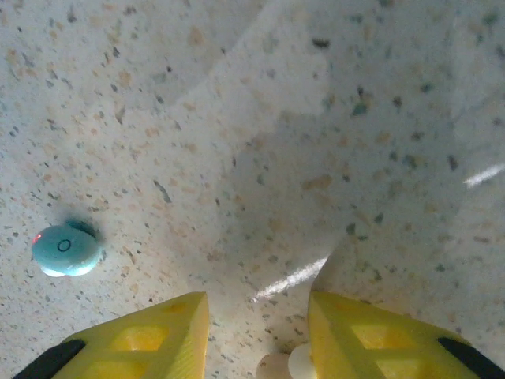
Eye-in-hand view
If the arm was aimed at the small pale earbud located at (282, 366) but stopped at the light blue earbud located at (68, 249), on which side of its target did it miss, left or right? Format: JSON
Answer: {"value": "left"}
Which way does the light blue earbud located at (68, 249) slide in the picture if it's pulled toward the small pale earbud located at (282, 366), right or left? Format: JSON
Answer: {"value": "right"}
